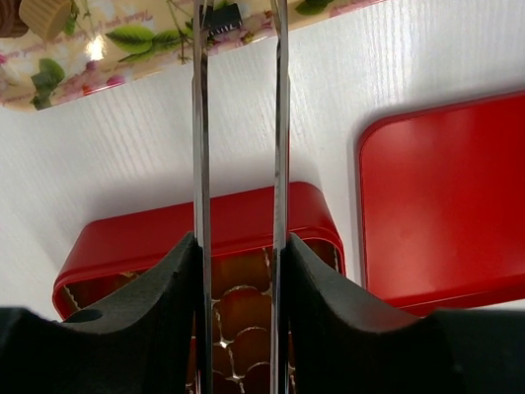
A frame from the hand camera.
1. Would the flowered tray at x=128, y=27 get closer to the centre if the camera's view shifted left?
Yes.
2. Which image half, left or right, should the arm drop a lid in so it shares a side with the part of the flowered tray at x=128, y=27?
Left.
